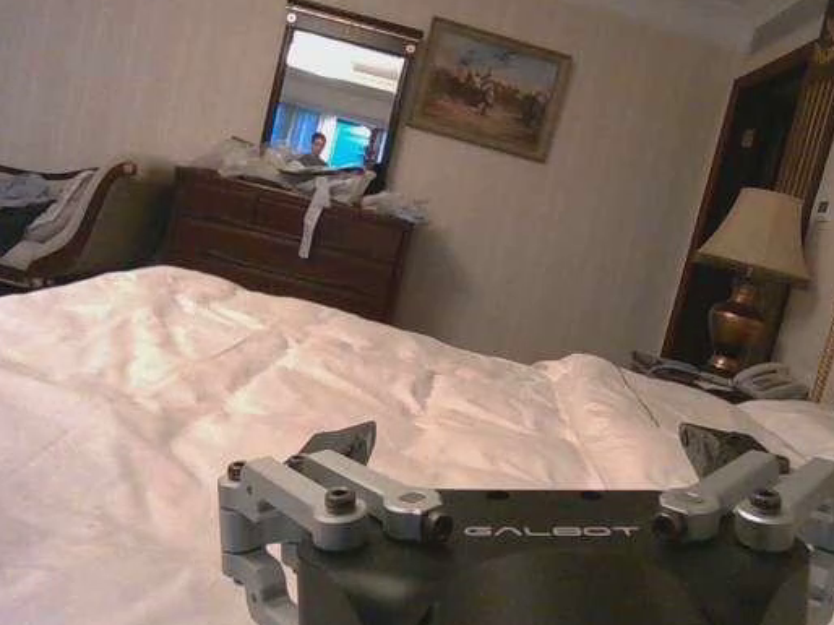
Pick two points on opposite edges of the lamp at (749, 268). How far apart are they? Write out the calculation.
True size ~ 58.2 cm
Opposite edges: (709, 325), (800, 200)
Apparent size = sqrt((800 - 709)**2 + (325 - 200)**2) = 155 px
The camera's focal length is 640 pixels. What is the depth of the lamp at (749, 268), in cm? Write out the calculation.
Distance from the camera = focal length * true size / apparent size = 640 * 58.2 / 155 = 240.3 cm
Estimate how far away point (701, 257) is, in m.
2.508
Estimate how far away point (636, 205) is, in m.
3.768
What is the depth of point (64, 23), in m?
3.418
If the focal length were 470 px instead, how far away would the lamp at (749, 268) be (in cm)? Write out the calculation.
Distance from the camera = focal length * true size / apparent size = 470 * 58.2 / 155 = 176.5 cm
